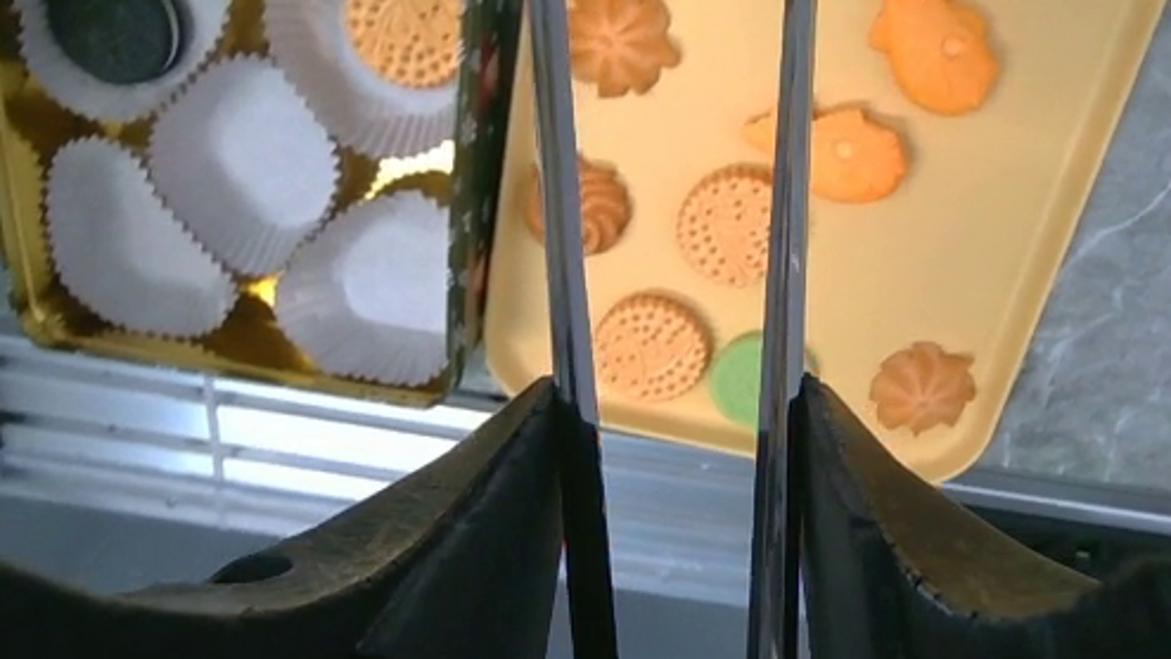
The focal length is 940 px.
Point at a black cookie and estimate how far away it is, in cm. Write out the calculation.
Position in the image: (114, 17)
Edges: (48, 21), (181, 21)
Size in pixels = 181 − 48 = 133 px
Actual size ≈ 4.8 cm
Depth = focal length × actual size / size in pixels = 940 × 4.8 / 133 = 33.9 cm
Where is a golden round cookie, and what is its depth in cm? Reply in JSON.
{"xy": [404, 1], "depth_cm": 33.0}
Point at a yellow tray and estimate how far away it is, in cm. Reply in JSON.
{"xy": [951, 261], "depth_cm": 37.8}
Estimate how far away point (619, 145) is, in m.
0.36
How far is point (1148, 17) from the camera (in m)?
0.33
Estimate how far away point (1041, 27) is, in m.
0.34
